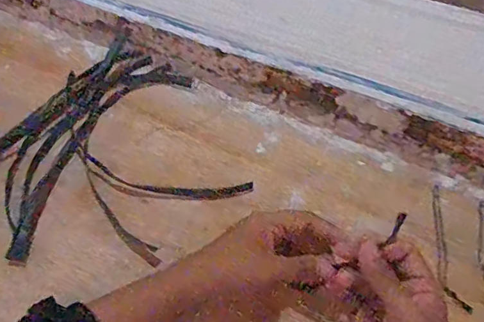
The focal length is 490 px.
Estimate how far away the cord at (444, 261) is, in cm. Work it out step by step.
Edges: (433, 185), (469, 314)
True span ≈ 12.4 cm
Span in pixels = √((469 - 433)² + (314 - 185)²) = 134 px
Depth = focal length · true span / span in pixels = 490 · 12.4 / 134 = 45.3 cm
